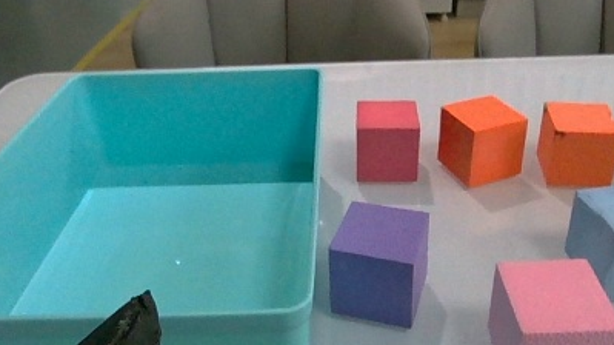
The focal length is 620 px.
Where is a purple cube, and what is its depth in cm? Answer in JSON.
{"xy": [379, 247], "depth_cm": 41.0}
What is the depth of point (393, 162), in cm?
57.7
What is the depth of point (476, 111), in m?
0.581
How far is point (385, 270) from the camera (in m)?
0.404
